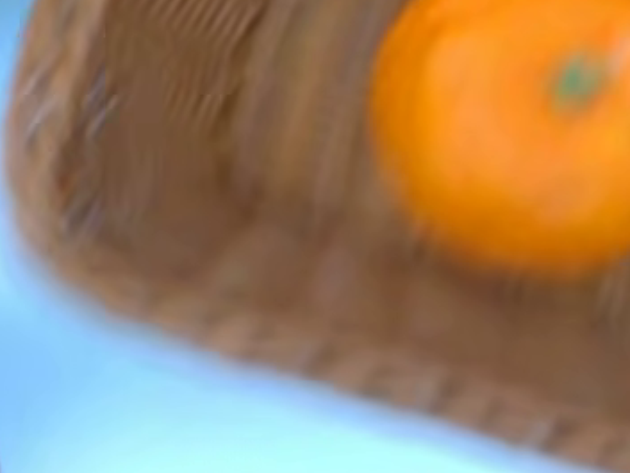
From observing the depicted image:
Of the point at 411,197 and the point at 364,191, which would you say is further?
the point at 364,191

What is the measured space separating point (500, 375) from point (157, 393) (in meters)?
0.098

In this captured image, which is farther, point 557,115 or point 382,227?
point 382,227

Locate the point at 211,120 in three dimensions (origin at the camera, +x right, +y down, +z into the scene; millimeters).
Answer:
(-25, -29, 266)

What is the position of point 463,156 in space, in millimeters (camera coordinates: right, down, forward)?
(31, -17, 224)

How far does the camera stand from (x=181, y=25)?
0.240 meters

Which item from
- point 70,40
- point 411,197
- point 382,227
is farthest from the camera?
point 382,227

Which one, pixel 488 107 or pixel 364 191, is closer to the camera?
pixel 488 107

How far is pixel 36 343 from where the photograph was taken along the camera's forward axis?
0.922 feet

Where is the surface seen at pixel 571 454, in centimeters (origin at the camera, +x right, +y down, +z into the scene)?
(5.1, 4.3, 21.4)

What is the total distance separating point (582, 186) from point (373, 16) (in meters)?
0.084

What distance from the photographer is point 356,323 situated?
0.757 ft

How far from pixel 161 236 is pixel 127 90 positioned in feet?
0.105

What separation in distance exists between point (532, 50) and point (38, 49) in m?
0.098

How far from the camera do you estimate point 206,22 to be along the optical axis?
0.819ft

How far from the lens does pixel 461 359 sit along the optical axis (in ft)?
0.752

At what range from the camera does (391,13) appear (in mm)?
277

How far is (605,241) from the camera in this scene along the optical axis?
8.93 inches

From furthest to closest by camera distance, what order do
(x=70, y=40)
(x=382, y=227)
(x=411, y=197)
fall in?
(x=382, y=227)
(x=411, y=197)
(x=70, y=40)

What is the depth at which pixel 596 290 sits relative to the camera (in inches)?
10.78

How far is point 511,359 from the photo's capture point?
0.778 ft

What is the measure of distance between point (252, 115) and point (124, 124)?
0.051 metres
